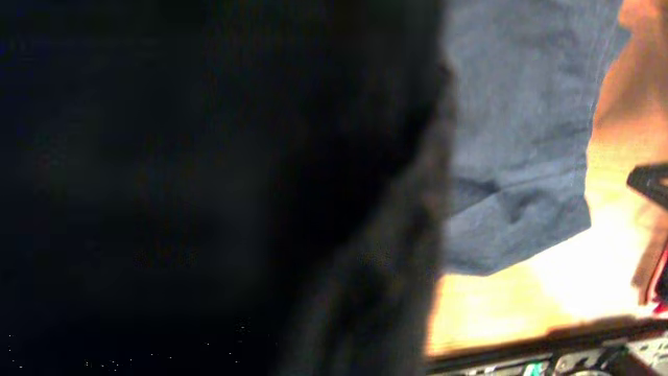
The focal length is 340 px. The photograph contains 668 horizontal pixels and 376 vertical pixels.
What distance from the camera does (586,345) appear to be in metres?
0.448

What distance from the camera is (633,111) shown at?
351 millimetres

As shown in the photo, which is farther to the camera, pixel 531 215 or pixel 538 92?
pixel 531 215

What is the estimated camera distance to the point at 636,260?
446mm

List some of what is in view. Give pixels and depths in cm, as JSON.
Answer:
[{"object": "cloth", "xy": [522, 124], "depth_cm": 31.8}]

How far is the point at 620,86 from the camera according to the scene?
335 millimetres

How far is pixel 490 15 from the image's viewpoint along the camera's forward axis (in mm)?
274

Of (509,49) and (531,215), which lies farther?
(531,215)

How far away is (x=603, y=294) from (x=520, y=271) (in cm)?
16.7

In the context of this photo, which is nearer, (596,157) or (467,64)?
(467,64)

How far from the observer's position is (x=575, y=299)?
43.7 cm

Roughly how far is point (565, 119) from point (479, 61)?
115mm

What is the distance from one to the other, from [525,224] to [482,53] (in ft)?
0.618

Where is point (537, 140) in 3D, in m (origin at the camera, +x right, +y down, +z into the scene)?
(0.196, -0.047, 0.328)

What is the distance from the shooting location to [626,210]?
40.6 centimetres

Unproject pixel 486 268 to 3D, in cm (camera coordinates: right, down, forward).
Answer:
(16.5, 8.8, 37.0)

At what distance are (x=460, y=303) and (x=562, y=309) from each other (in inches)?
6.56

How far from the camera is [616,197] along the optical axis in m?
0.392
